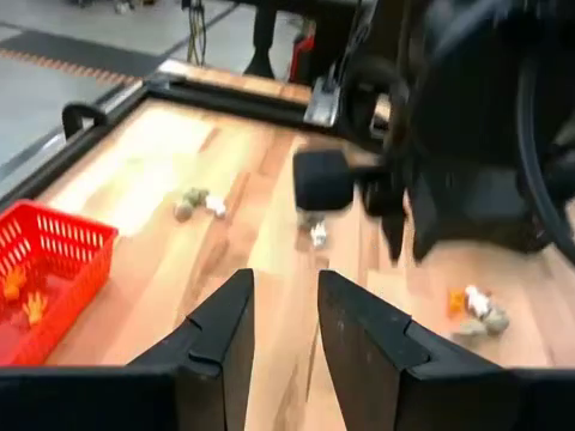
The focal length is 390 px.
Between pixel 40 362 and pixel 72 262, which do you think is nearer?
pixel 40 362

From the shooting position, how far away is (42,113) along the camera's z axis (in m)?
2.106

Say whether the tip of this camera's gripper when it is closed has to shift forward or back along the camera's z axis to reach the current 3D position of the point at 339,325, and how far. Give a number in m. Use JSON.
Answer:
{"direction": "back", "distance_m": 0.022}

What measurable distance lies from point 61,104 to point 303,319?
2.401 metres

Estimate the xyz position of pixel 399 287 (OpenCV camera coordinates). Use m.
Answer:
(0.121, 0.079, 0.434)

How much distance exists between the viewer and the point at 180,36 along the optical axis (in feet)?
10.816

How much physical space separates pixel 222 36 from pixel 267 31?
1023 mm

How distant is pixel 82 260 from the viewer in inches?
14.79

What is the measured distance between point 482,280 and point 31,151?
2.072m

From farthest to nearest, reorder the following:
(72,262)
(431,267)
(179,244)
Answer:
(431,267), (179,244), (72,262)

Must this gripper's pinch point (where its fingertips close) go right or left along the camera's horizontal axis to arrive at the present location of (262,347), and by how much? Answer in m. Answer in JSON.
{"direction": "left", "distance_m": 0.023}

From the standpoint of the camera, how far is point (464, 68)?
15.6cm

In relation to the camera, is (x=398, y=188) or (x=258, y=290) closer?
(x=398, y=188)

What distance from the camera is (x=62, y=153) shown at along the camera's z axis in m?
0.493

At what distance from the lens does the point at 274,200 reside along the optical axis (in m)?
0.513

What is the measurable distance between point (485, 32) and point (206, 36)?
3.661 meters

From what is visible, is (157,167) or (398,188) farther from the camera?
(157,167)

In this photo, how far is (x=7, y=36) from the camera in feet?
9.256

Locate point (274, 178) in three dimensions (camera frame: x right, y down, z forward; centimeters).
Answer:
(-1.9, -5.1, 54.8)

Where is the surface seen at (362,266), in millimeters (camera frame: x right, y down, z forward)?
(84, 58, 450)

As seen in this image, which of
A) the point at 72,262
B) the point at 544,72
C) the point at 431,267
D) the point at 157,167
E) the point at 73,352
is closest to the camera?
the point at 544,72

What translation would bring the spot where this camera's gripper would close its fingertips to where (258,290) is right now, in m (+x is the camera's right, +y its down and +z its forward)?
(-0.031, 0.057, 0.288)

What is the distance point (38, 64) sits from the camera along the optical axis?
256.0cm

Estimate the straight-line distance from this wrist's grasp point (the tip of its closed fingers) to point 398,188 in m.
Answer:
0.187

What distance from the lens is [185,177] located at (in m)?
0.518

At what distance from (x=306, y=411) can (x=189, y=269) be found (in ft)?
0.587

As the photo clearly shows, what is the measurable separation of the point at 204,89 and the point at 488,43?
616 millimetres
